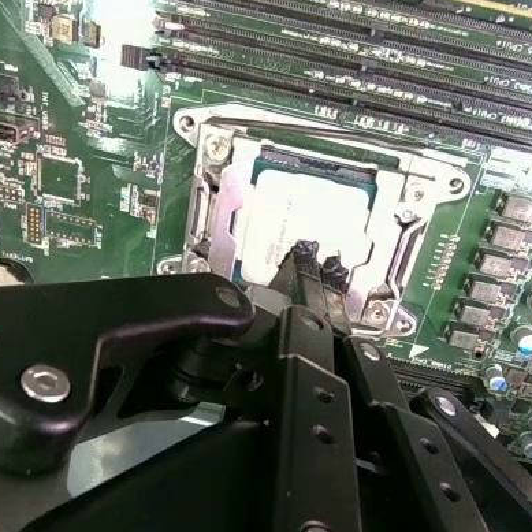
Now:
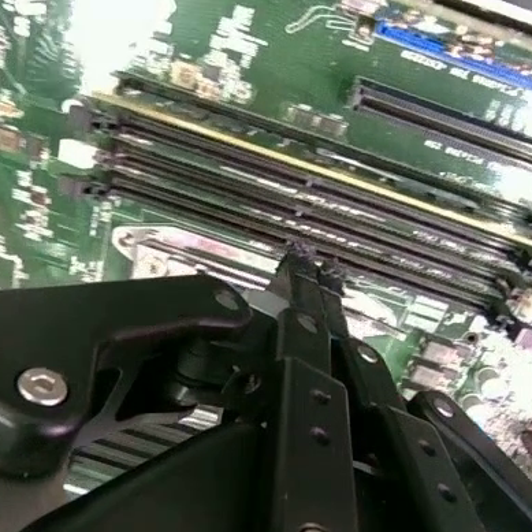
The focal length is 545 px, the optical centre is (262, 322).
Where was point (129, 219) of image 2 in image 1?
[189, 102]
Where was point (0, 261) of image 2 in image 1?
[62, 166]
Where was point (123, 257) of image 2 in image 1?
[186, 144]
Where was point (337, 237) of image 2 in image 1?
[404, 93]
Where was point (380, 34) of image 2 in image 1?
out of view
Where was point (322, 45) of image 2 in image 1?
out of view
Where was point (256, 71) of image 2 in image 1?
out of view
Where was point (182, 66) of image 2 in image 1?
out of view
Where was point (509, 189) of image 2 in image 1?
out of view
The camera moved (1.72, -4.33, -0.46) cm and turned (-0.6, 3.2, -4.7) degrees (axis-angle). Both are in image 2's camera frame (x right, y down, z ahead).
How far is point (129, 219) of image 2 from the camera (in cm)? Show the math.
Same point in image 1: (189, 102)
Lens distortion: small
With the camera's turn undone = (189, 102) rotated by (0.6, -3.2, 4.7) degrees = (176, 87)
Disparity in y = 87 - 219 = -132 px
Pixels from centre = 87 - 322 = -235 px
Depth = (focal length * move down - pixels from centre * move ahead) / disparity = (545 * (-4.33) - (-235) * (-0.46)) / (-132) = (-2359.85 - 108.1) / (-132) = -2467.95 / (-132) = 18.7 cm
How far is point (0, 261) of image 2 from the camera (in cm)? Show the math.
Same point in image 1: (62, 166)
Lens distortion: small
With the camera's turn undone = (62, 166) rotated by (0.6, -3.2, 4.7) degrees = (40, 139)
Disparity in y = 139 - 261 = -122 px
Pixels from centre = 139 - 322 = -183 px
Depth = (focal length * move down - pixels from centre * move ahead) / disparity = (545 * (-4.33) - (-183) * (-0.46)) / (-122) = (-2359.85 - 84.18) / (-122) = -2444.03 / (-122) = 20.0 cm
